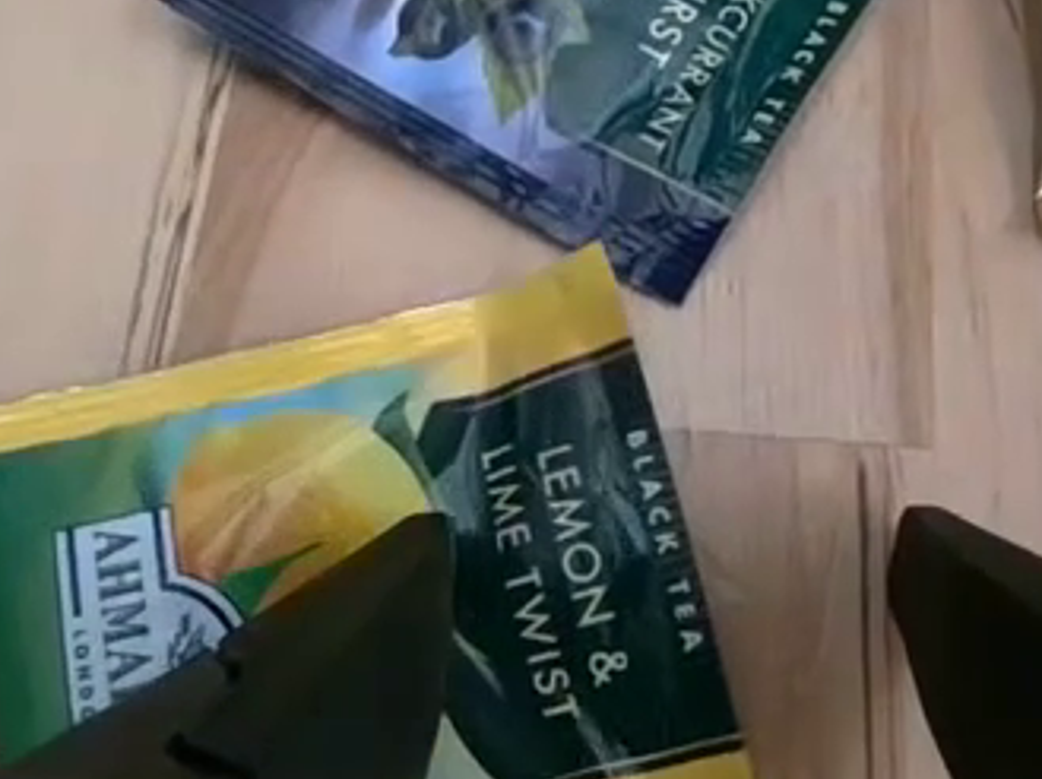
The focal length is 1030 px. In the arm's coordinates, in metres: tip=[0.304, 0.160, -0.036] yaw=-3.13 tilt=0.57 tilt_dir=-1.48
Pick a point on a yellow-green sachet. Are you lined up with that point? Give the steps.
Yellow-green sachet: pixel (511, 536)
Where the gripper would land: (696, 551)
Gap right in the image ≈ -0.020 m
Gap up in the image ≈ 0.001 m
Image right, in the arm's axes = (cos(yaw), sin(yaw)) = (cos(-3.13), sin(-3.13)) = (-1.000, -0.012)
Image up, in the arm's axes = (-sin(yaw), cos(yaw)) = (0.012, -1.000)
Move = gap right × image right + gap up × image up = -0.020 × (-1.000, -0.012) + 0.001 × (0.012, -1.000) = (0.020, -0.001) m
New position = tip + move = (0.304, 0.160) + (0.020, -0.001) = (0.324, 0.159) m
Length of the move = √(0.020² + (-0.001)²) = 0.02002 m
Lined up (within 0.02 m)? 0.02002 ≥ 0.02, so no
